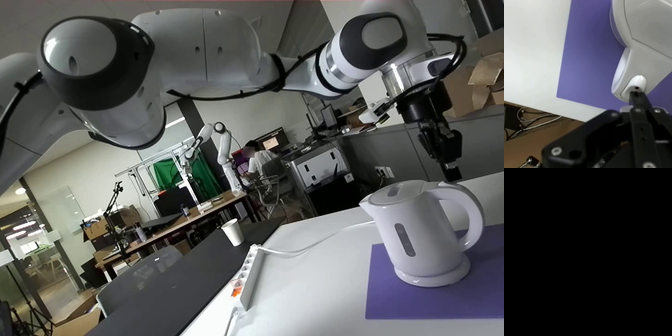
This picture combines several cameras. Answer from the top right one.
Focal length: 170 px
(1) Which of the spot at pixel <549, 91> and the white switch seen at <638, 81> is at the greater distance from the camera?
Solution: the spot at pixel <549, 91>
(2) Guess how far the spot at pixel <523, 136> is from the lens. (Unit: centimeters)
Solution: 105.4 cm
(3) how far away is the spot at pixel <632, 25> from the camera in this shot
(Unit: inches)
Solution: 5.8 in
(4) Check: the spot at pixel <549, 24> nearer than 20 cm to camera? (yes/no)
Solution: no
